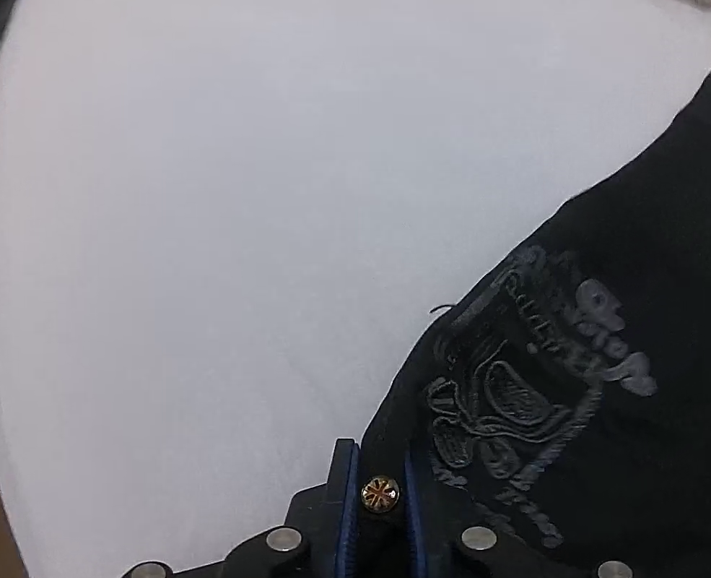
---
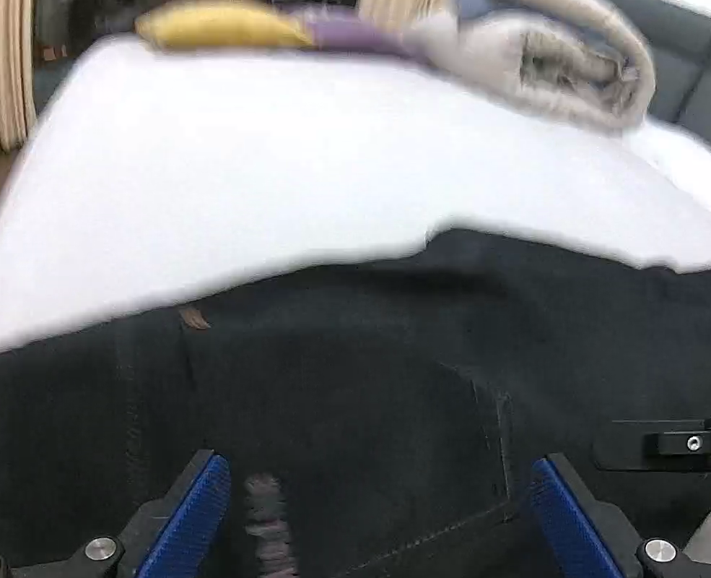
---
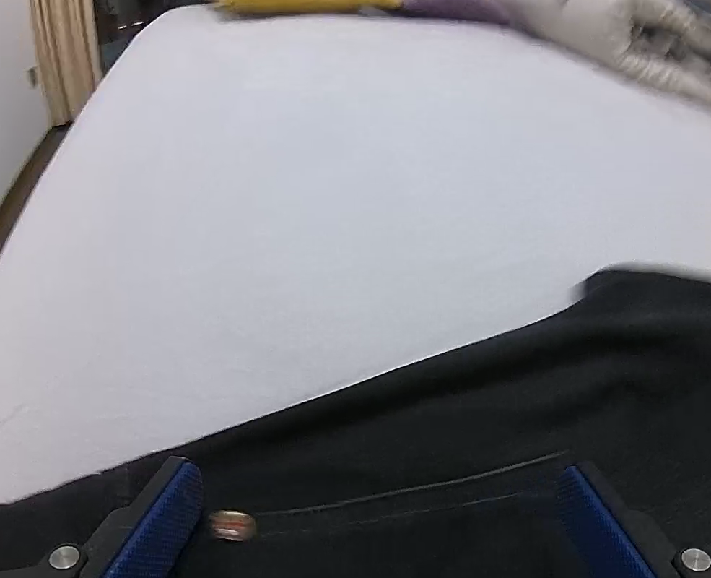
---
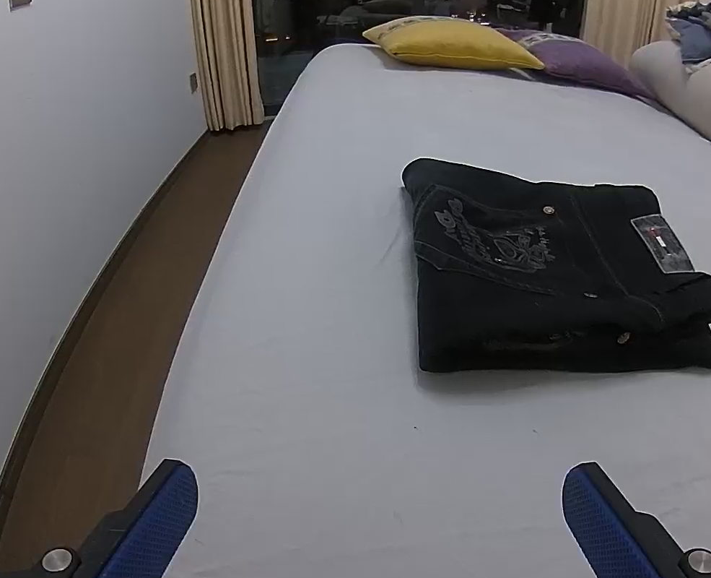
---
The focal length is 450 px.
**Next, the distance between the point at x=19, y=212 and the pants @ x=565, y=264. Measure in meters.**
1.244 meters

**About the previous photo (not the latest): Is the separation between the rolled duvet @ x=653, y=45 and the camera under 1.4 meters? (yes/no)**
yes

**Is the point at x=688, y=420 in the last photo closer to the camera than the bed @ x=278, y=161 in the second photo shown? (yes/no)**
yes

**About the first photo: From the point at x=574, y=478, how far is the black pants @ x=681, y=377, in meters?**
0.071 meters

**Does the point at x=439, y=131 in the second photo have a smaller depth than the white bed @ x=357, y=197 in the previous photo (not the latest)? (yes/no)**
no

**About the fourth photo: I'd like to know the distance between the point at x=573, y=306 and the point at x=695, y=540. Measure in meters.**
0.178 meters

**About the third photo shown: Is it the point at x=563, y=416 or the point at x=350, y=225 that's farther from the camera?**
the point at x=350, y=225

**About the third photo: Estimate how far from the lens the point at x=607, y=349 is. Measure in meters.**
0.183 meters

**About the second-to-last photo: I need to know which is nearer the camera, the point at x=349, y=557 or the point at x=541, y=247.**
the point at x=349, y=557

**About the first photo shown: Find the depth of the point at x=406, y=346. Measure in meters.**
0.158 meters

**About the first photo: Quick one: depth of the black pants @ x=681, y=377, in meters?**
0.148 meters

